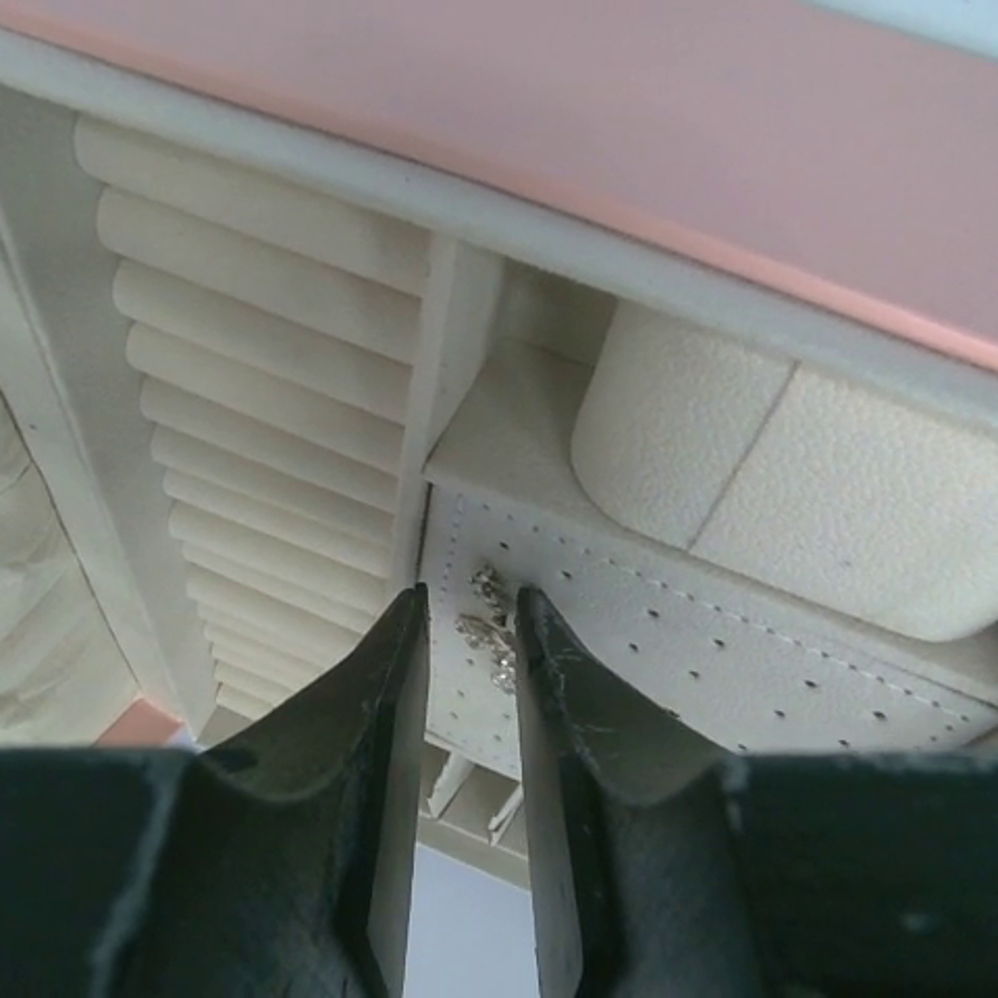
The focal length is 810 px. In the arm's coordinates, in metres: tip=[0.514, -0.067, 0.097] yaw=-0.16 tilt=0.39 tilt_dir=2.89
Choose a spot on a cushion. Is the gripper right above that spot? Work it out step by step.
Cushion: at (805, 479)
Spot straight below the gripper: (479, 580)
Offset right in the picture ≈ 0.046 m
Offset up in the picture ≈ 0.048 m
Picture right, in the arm's axes = (cos(yaw), sin(yaw)) = (cos(-0.16), sin(-0.16)) = (0.987, -0.159)
Picture up, in the arm's axes = (-sin(yaw), cos(yaw)) = (0.159, 0.987)
Move = offset right · picture right + offset up · picture up = 0.046 · (0.987, -0.159) + 0.048 · (0.159, 0.987) = (0.053, 0.040) m
Target = tip + move = (0.514, -0.067) + (0.053, 0.040) = (0.567, -0.027) m
Length of the move = √(0.053² + 0.040²) = 0.066 m
Lined up (within 0.02 m)? 0.066 ≥ 0.02, so no
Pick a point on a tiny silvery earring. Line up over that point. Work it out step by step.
Tiny silvery earring: at (491, 626)
Spot straight below the gripper: (479, 580)
Offset right in the picture ≈ 0.003 m
Offset up in the picture ≈ -0.016 m
Picture right, in the arm's axes = (cos(yaw), sin(yaw)) = (cos(-0.16), sin(-0.16)) = (0.987, -0.159)
Picture up, in the arm's axes = (-sin(yaw), cos(yaw)) = (0.159, 0.987)
Move = offset right · picture right + offset up · picture up = 0.003 · (0.987, -0.159) + (-0.016) · (0.159, 0.987) = (0.000, -0.016) m
Target = tip + move = (0.514, -0.067) + (0.000, -0.016) = (0.514, -0.083) m
Length of the move = √(0.000² + (-0.016)²) = 0.016 m
Lined up before the move (within 0.02 m)? 0.016 < 0.02, so yes
